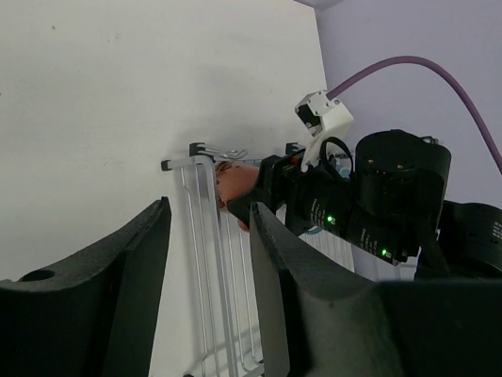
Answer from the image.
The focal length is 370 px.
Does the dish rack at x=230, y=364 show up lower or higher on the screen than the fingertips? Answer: lower
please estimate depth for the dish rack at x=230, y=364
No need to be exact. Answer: approximately 45 centimeters
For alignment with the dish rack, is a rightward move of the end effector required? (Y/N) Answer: Y
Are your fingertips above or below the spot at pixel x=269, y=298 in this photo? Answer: above
